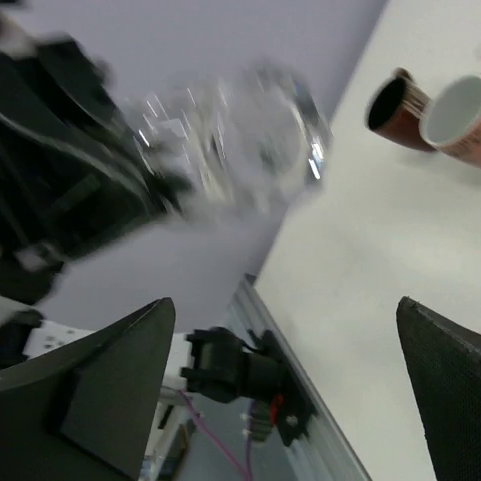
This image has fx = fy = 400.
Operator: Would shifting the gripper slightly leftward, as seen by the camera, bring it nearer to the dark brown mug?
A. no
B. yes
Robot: A
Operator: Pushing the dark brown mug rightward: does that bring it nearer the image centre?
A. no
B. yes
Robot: A
